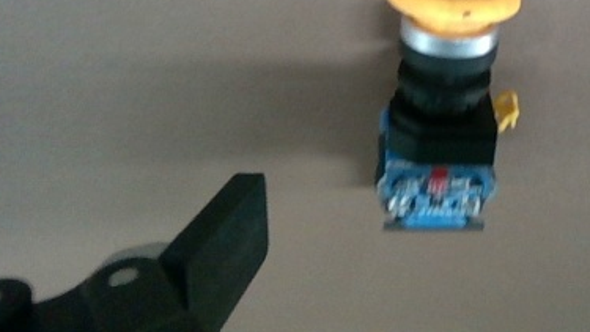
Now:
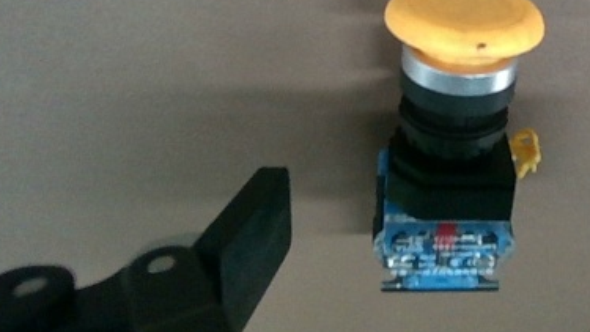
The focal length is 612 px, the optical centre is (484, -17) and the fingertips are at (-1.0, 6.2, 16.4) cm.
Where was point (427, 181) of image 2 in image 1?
[422, 133]
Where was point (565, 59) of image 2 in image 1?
[541, 31]
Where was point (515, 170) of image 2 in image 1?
[497, 124]
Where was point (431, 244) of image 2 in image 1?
[426, 187]
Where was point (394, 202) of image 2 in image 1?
[394, 151]
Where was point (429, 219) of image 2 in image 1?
[424, 164]
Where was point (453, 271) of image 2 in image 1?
[445, 212]
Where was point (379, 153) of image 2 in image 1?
[381, 113]
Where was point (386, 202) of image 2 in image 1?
[387, 152]
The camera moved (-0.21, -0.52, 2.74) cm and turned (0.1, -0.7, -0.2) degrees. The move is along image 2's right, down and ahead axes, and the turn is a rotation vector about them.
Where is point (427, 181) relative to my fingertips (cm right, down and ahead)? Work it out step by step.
Match in image 1: (422, 133)
Lens distortion: small
Without the rotation = (422, 133) rotated by (-0.1, 0.7, 0.2) degrees = (429, 134)
Shift in y = 134 - 181 = -47 px
Pixels from centre = 134 - (-17) = 151 px
Depth = (focal length * move down - pixels from centre * move ahead) / shift = (612 * (-0.52) - 151 * 2.74) / (-47) = (-318.24 - 413.74) / (-47) = -731.98 / (-47) = 15.6 cm
Right of the camera = (x - centre x) * depth / focal length = (427 - 484) * 15.6 / 612 = -1.5 cm
Down from the camera = (y - centre y) * depth / focal length = (181 - (-17)) * 15.6 / 612 = 5.0 cm
Offset = (right, down, depth) - fingertips = (-1.5, 5.0, 15.6) - (-1.0, 6.2, 16.4) = (-0.5, -1.2, -0.8) cm
Between the fingers? maybe
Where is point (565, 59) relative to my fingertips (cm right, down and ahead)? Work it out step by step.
Match in image 1: (541, 31)
Lens distortion: small
Without the rotation = (541, 31) rotated by (-0.1, 0.7, 0.2) degrees = (548, 32)
Shift in y = 32 - 59 = -27 px
Pixels from centre = 32 - (-17) = 49 px
Depth = (focal length * move down - pixels from centre * move ahead) / shift = (612 * (-0.52) - 49 * 2.74) / (-27) = (-318.24 - 134.26) / (-27) = -452.5 / (-27) = 16.8 cm
Right of the camera = (x - centre x) * depth / focal length = (565 - 484) * 16.8 / 612 = 2.2 cm
Down from the camera = (y - centre y) * depth / focal length = (59 - (-17)) * 16.8 / 612 = 2.1 cm
Offset = (right, down, depth) - fingertips = (2.2, 2.1, 16.8) - (-1.0, 6.2, 16.4) = (3.2, -4.1, 0.4) cm
Between the fingers? no
